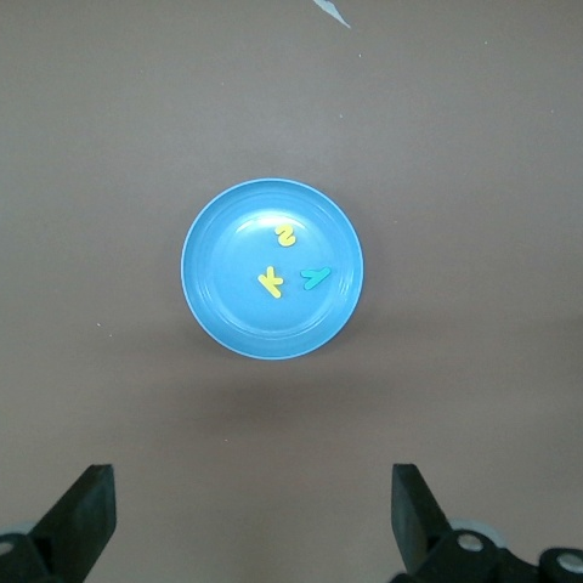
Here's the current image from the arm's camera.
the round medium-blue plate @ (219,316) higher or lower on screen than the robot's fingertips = higher
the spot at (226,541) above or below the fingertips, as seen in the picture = below
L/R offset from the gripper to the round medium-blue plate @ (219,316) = left by 6.3 cm
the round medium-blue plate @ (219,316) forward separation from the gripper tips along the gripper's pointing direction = 36.4 cm
